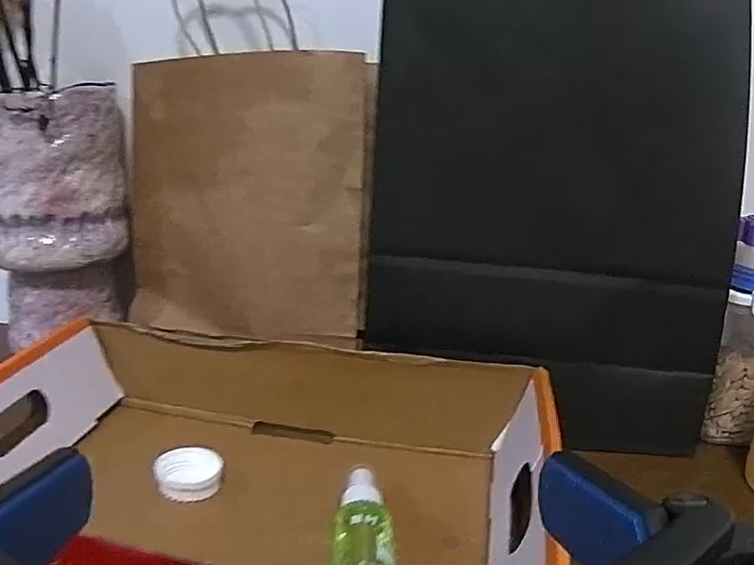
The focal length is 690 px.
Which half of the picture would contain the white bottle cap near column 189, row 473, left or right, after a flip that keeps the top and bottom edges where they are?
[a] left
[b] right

b

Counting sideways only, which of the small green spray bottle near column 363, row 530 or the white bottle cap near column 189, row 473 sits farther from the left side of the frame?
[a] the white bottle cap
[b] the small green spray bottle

b

